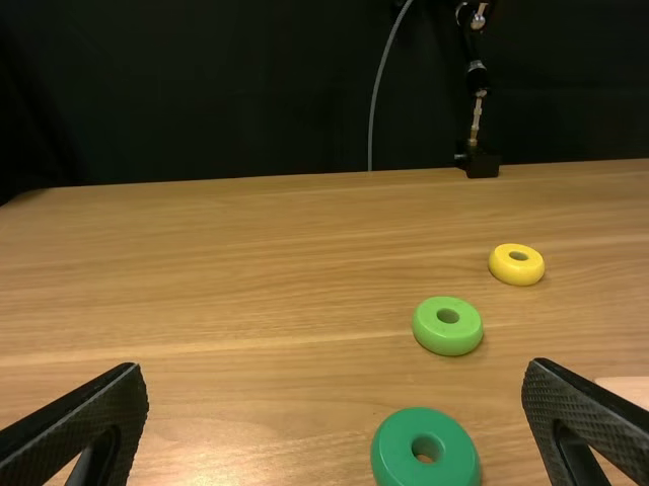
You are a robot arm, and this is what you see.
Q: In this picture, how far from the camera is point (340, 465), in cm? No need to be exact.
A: 22 cm
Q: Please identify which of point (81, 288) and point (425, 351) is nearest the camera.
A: point (425, 351)
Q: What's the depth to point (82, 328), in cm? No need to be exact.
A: 33 cm
